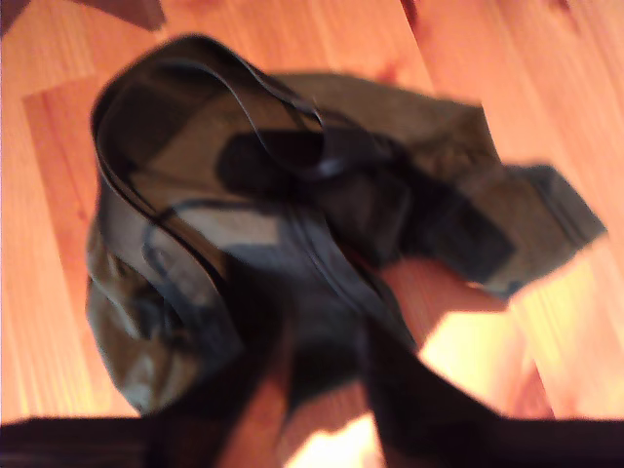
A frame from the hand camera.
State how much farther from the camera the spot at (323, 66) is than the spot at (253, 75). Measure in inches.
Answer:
1.4 in.
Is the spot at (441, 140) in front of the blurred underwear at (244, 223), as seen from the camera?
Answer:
No.
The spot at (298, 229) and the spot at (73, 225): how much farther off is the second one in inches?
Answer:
2.0 in.
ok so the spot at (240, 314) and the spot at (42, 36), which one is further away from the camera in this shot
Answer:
The spot at (42, 36).
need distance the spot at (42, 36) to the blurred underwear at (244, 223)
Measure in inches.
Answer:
7.5 in.
